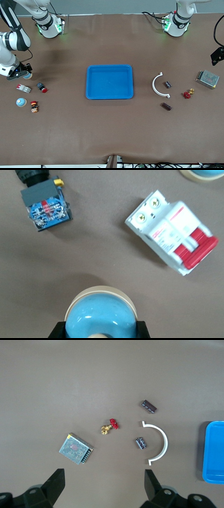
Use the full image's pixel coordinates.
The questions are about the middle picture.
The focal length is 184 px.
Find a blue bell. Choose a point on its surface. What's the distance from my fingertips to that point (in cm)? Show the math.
Where the fingertips would meet: pixel (101, 329), depth ≈ 16.4 cm
Blue bell: pixel (99, 330), depth ≈ 12.9 cm
Forward = object depth - fingertip depth = 12.9 - 16.4 = -3.5 cm
Right of the fingertips ≈ 0.2 cm
Down from the fingertips ≈ -1.2 cm
Distance = √(forward² + right² + down²) = √((-3.5)² + 0.2² + (-1.2)²) = 3.7 cm
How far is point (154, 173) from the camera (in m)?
0.192
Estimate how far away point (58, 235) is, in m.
0.199
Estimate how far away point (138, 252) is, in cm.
20.8
